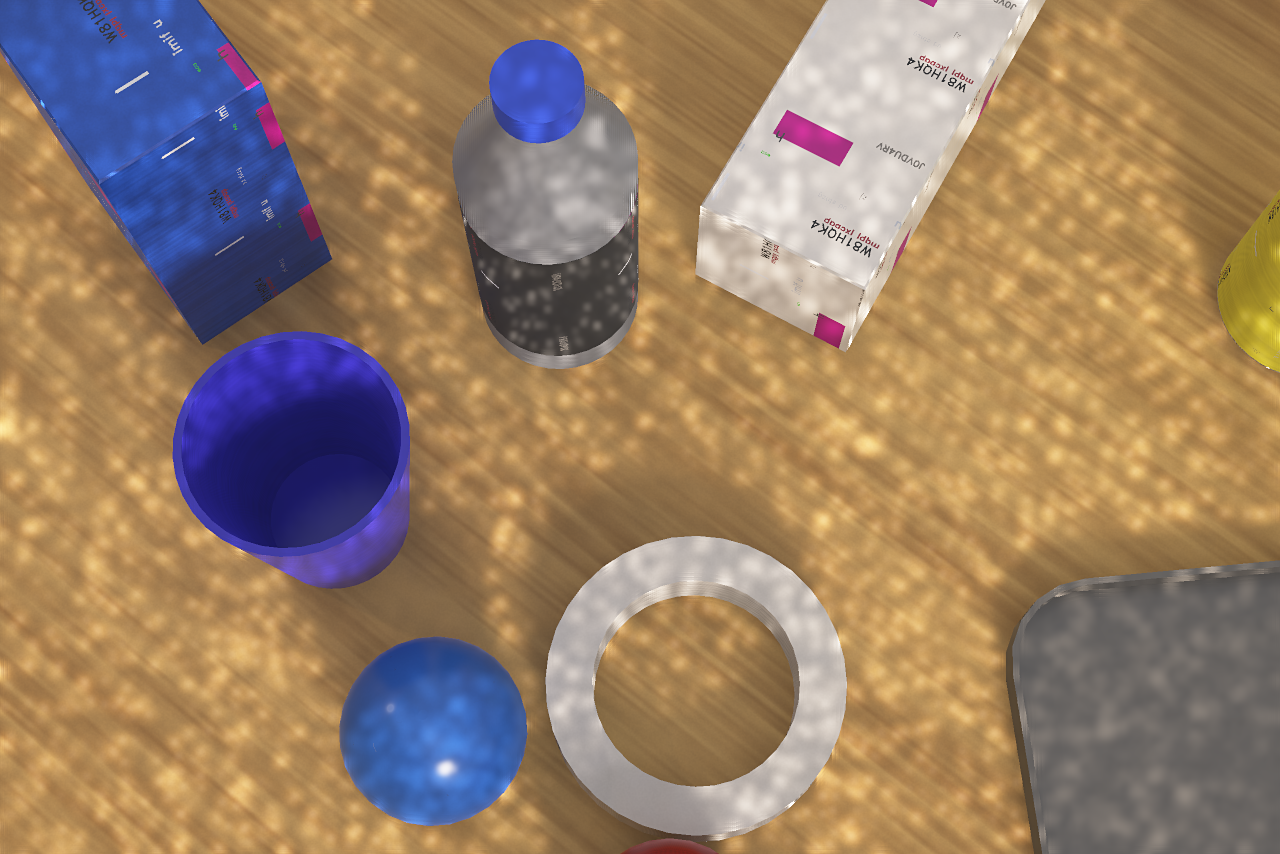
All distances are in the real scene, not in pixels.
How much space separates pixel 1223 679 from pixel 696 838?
0.687ft

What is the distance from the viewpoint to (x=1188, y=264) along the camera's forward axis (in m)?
0.731

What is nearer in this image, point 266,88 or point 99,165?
point 99,165

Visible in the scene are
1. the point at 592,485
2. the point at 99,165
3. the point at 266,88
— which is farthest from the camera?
the point at 266,88

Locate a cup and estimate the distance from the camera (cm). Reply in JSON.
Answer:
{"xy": [299, 457], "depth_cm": 69.3}

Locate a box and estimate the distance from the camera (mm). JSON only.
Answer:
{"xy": [171, 146], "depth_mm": 590}

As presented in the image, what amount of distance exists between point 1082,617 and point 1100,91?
0.230 meters

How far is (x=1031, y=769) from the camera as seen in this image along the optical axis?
0.653m

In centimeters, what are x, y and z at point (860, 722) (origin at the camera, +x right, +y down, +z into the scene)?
(8.3, 11.1, 67.1)

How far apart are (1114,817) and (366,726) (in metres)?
0.276

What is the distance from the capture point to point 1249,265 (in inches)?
26.91

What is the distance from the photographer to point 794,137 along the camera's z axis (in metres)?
0.676

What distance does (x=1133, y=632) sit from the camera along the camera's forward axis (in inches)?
26.74

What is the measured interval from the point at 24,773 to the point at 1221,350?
19.47 inches

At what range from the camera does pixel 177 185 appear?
61.2 centimetres

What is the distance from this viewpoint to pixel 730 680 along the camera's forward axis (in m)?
0.676

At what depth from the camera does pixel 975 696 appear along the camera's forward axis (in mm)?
674

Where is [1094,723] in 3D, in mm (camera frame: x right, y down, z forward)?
(171, 111, 668)

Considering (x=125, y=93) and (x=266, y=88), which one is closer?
(x=125, y=93)
